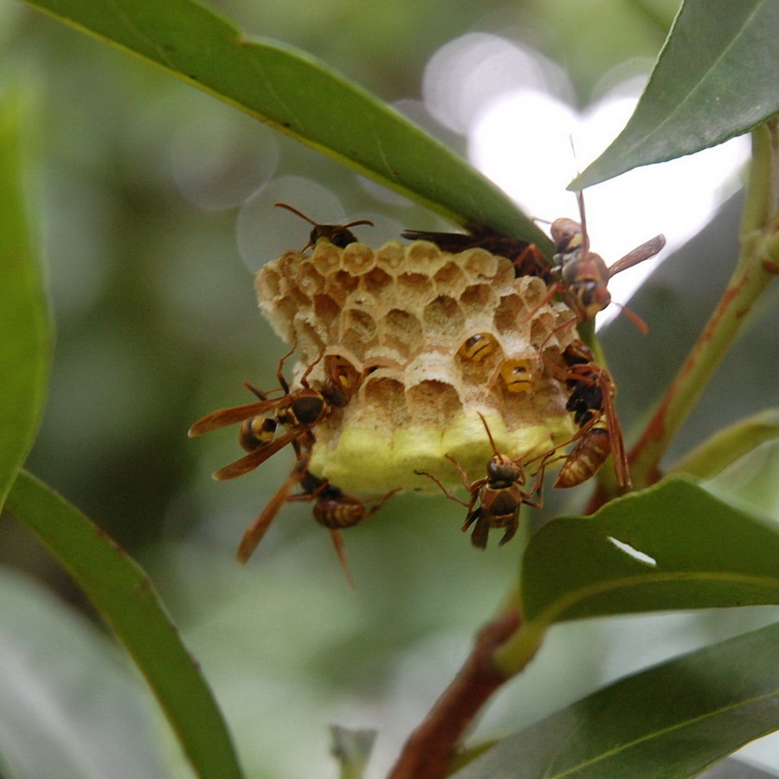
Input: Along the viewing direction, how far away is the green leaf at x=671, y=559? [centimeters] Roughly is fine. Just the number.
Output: 13
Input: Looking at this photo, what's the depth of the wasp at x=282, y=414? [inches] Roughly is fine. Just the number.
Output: 6
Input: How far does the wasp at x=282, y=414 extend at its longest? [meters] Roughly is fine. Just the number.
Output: 0.02
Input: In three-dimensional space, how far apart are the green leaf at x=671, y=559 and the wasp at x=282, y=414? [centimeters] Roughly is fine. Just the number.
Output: 5
